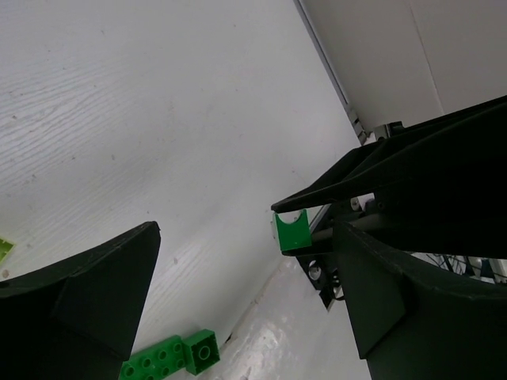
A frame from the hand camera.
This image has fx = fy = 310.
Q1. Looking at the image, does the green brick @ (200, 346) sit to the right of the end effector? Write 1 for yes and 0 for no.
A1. 0

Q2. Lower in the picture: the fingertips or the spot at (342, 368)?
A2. the spot at (342, 368)

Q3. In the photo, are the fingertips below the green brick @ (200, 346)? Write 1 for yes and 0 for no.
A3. 0

